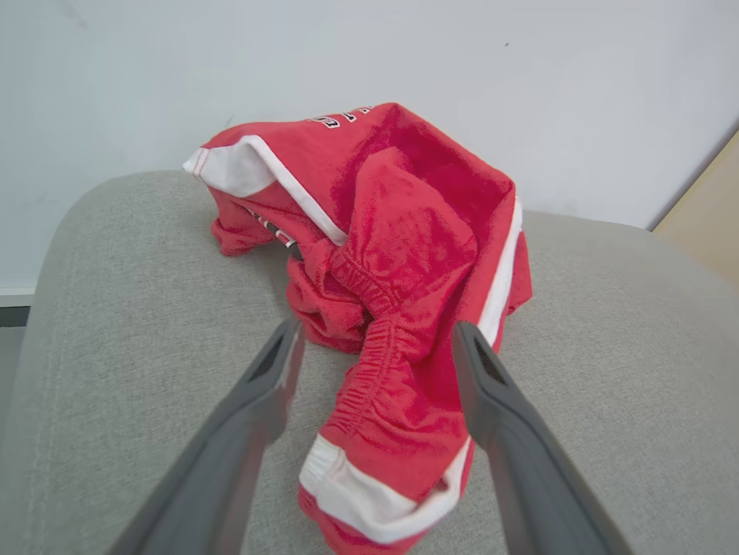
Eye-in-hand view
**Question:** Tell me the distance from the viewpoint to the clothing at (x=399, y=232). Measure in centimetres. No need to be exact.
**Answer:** about 20cm

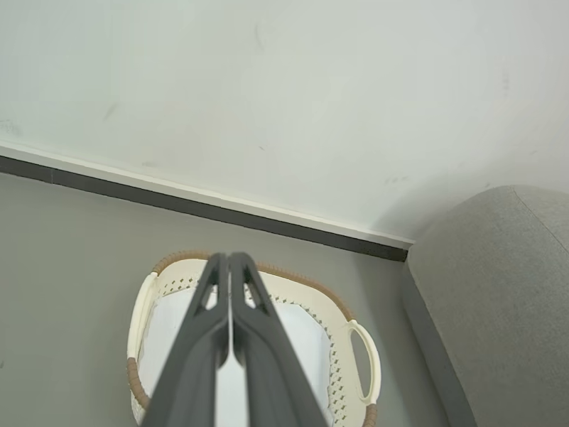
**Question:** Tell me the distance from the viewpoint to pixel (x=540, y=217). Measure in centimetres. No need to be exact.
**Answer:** about 57cm

